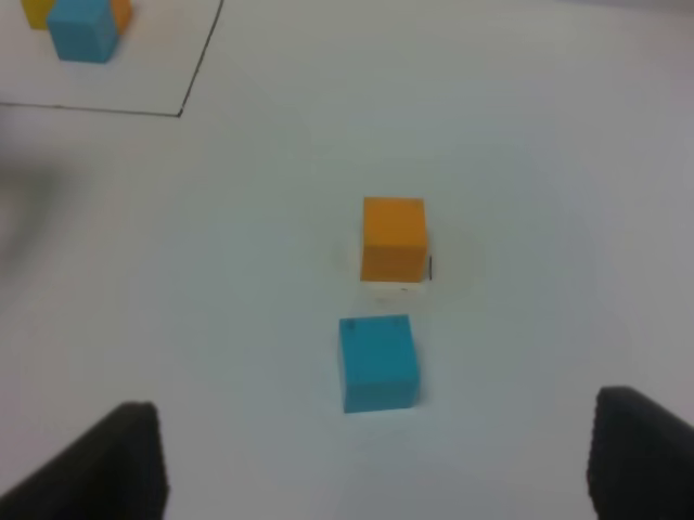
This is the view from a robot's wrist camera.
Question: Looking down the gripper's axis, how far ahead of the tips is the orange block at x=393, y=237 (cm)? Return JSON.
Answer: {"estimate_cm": 28.5}

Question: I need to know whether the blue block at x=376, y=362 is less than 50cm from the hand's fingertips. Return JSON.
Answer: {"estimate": true}

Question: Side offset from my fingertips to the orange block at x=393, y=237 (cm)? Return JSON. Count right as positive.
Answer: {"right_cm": 2.7}

